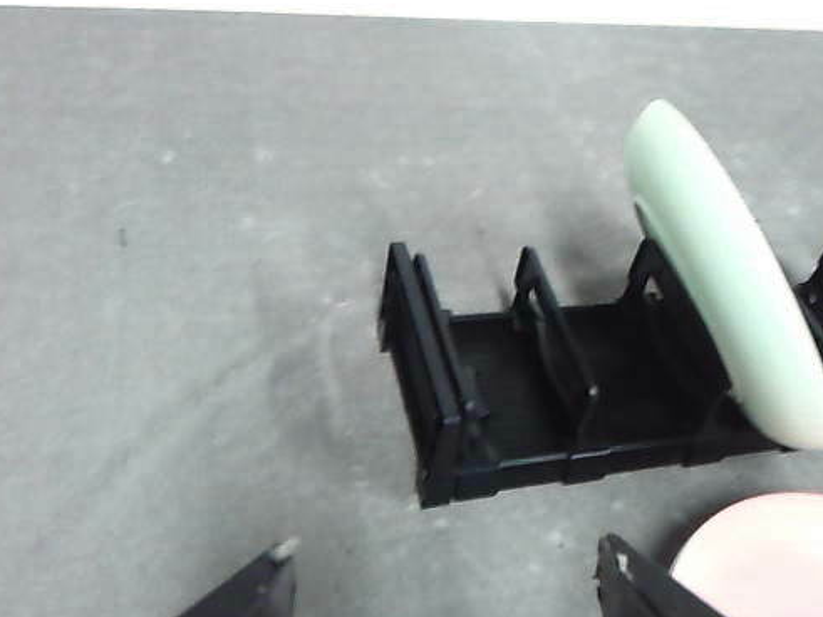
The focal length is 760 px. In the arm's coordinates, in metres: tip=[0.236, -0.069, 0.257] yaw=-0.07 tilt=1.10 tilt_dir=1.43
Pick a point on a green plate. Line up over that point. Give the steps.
Green plate: at (738, 279)
Going straight down, the gripper lands: below the image
Gap right in the image ≈ 0.134 m
Gap up in the image ≈ 0.188 m
Image right, in the arm's axes = (cos(yaw), sin(yaw)) = (cos(-0.07), sin(-0.07)) = (0.998, -0.070)
Image up, in the arm's axes = (-sin(yaw), cos(yaw)) = (0.070, 0.998)
Move = gap right × image right + gap up × image up = 0.134 × (0.998, -0.070) + 0.188 × (0.070, 0.998) = (0.147, 0.178) m
Goal = tip + move = (0.236, -0.069) + (0.147, 0.178) = (0.383, 0.109) m
Length of the move = √(0.147² + 0.178²) = 0.231 m
Already lined up (within 0.02 m)? 0.231 ≥ 0.02, so no
